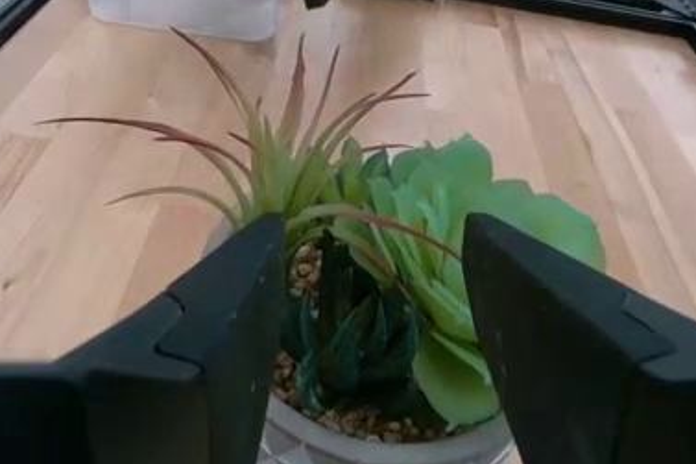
how far left-right is the plant pot at pixel (307, 451) relative to the hand
Report lengths in mm. Digits only. Positive means left.
=> +15
Suppose you drive the end effector forward by 20 millimetres. Would you still come up short of the plant pot at pixel (307, 451)?
=> Yes
